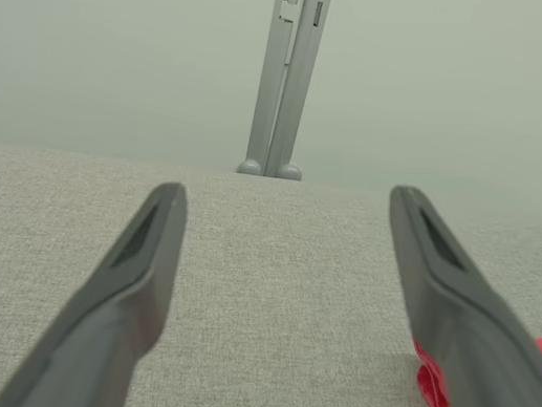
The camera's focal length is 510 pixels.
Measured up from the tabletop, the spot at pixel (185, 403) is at 0.0 cm.
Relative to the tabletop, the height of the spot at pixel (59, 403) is 15.6 cm.
